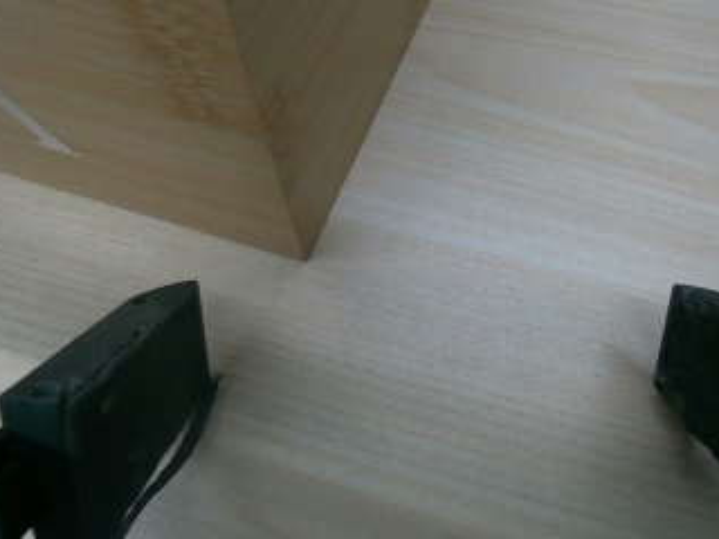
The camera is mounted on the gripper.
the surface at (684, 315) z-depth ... 7.5cm
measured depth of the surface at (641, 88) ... 13.4cm
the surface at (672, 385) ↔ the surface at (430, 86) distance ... 9.7cm
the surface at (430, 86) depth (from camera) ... 13.8cm
